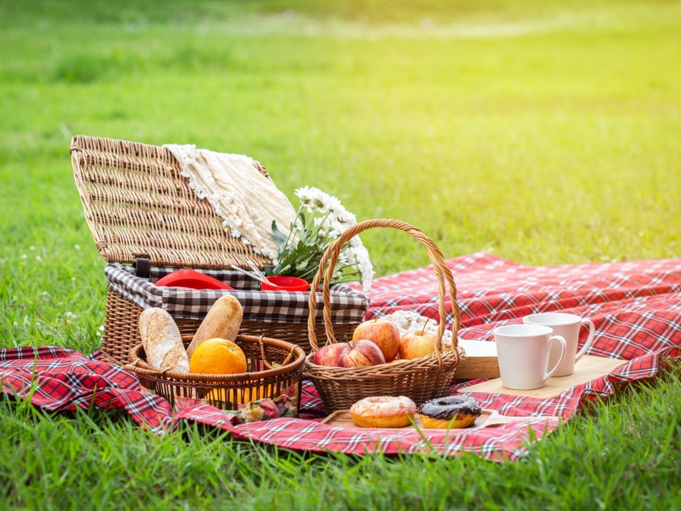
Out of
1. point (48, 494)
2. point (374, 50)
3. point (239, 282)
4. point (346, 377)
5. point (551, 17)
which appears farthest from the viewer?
point (551, 17)

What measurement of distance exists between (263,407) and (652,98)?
10662 mm

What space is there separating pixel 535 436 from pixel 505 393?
0.51 m

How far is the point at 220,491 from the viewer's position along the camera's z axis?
2078mm

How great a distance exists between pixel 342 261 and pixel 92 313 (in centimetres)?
129

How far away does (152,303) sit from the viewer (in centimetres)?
274

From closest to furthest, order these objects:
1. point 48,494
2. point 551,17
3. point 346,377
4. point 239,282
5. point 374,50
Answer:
1. point 48,494
2. point 346,377
3. point 239,282
4. point 374,50
5. point 551,17

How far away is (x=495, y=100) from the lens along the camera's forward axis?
11216 millimetres

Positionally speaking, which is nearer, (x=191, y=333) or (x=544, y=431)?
(x=544, y=431)

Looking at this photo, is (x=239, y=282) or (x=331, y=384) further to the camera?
(x=239, y=282)

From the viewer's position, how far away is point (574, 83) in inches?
509

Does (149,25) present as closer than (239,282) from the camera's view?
No

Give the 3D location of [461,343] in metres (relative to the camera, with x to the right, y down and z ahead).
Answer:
(0.45, 0.33, 3.05)

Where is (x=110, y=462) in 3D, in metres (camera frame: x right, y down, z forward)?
(-0.58, 0.52, 2.08)

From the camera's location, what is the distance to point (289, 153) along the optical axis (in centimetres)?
764

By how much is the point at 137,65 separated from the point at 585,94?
6.45m

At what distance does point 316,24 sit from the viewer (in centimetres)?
1891

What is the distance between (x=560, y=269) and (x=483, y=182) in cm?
272

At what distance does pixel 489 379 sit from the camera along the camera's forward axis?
2904 mm

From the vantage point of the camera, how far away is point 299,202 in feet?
19.5

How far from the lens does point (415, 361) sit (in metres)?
2.46

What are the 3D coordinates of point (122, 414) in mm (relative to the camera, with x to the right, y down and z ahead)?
(-666, 486, 2509)

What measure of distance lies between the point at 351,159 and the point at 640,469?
592 centimetres
